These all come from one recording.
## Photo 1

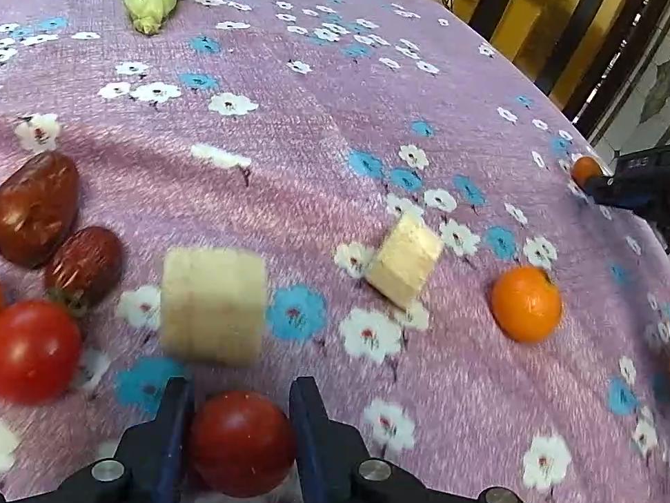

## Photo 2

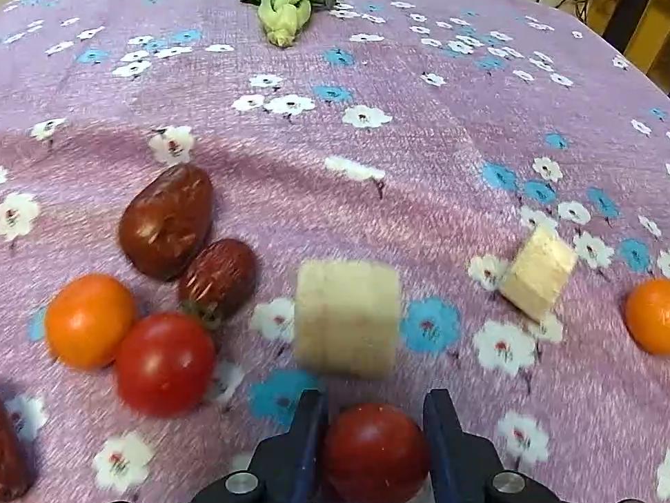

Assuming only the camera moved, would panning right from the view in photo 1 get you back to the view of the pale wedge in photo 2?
no

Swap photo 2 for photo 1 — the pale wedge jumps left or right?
left

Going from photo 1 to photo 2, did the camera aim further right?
no

